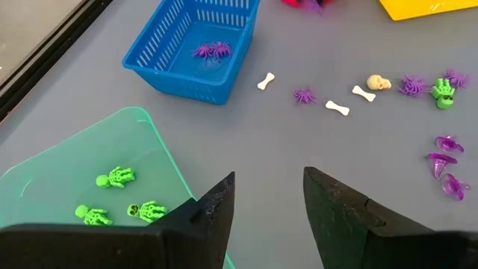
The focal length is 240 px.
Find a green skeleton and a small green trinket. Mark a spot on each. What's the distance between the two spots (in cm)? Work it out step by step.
Green skeleton: pixel (150, 212), depth ≈ 21.7 cm
Small green trinket: pixel (120, 175), depth ≈ 23.6 cm
Gap across the image ≈ 4.7 cm
Depth gap = 23.6 − 21.7 = 1.9 cm
Straight-line distance = √(gap across the image² + depth gap²) = √(4.7² + 1.9²) = 5.1 cm
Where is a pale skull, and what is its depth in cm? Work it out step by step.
Pixel: (379, 83)
Opposite edges: (367, 82), (390, 82)
Size in pixels = 390 − 367 = 23 px
True size ≈ 2.5 cm
Depth = focal length × true size ÷ size in pixels = 240 × 2.5 ÷ 23 = 26.1 cm
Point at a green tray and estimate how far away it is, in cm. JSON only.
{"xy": [47, 185], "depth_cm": 21.4}
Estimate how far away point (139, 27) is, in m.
0.348
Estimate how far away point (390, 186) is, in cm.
22.6
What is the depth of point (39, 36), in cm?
35.4
